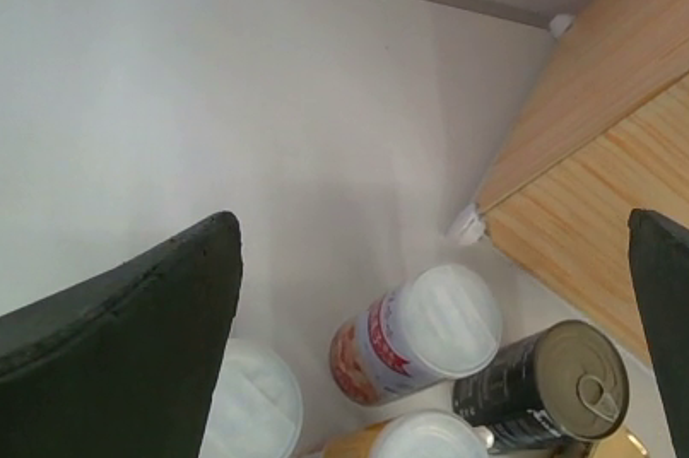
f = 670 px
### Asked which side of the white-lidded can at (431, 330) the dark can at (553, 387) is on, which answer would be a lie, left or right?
left

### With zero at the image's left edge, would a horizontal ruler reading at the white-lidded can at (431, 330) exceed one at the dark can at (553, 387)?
no

